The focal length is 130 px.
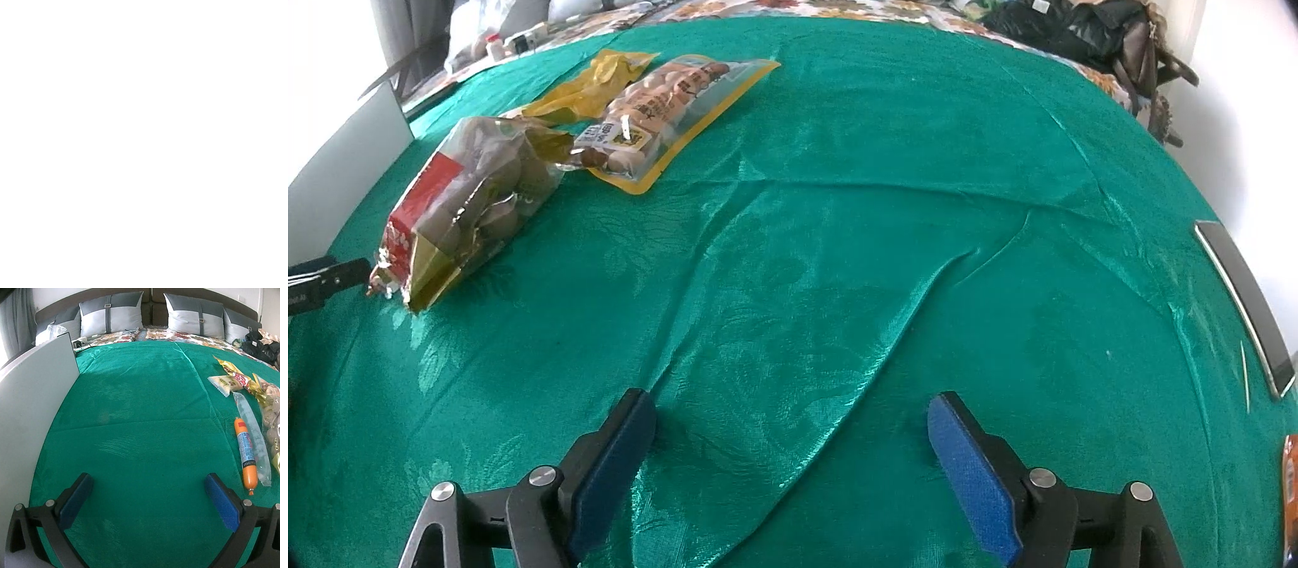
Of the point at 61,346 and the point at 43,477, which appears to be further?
the point at 61,346

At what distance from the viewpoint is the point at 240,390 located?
190mm

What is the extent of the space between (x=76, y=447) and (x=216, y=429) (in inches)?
6.31

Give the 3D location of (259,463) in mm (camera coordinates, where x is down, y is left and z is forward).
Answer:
(35, -123, 91)

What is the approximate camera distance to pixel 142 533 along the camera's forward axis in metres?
0.078

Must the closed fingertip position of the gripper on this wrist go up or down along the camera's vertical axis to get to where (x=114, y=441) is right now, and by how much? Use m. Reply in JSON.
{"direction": "up", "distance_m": 0.029}

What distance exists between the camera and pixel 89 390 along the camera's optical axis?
197 mm

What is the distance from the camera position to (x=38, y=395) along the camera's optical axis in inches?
5.10

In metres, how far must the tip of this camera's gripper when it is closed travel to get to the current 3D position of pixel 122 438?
0.041

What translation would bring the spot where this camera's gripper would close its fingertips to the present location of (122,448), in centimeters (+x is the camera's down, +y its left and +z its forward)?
(-2.2, 2.4, 0.0)

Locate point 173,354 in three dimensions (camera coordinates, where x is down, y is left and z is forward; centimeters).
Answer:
(-18.3, -8.1, 28.7)

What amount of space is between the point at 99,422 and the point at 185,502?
12.4cm

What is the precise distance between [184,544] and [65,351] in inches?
11.78

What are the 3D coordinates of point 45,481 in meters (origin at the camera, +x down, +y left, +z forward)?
(0.054, 0.101, 0.105)

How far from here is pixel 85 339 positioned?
727 mm

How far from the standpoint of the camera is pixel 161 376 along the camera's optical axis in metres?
0.214

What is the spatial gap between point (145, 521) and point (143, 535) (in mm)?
12

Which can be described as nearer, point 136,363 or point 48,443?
point 48,443

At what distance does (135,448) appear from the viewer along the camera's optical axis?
0.420 ft

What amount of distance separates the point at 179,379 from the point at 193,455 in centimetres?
13.9

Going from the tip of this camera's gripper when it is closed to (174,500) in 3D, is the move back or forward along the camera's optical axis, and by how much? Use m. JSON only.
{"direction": "back", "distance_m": 0.034}

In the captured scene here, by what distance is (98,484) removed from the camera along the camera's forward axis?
106 mm

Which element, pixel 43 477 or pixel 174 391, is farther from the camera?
pixel 174 391

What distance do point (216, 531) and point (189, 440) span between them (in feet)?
0.308

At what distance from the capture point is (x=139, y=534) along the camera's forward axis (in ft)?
0.254

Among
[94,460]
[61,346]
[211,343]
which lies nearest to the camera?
[94,460]

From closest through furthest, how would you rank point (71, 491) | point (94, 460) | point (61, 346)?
point (71, 491) → point (94, 460) → point (61, 346)
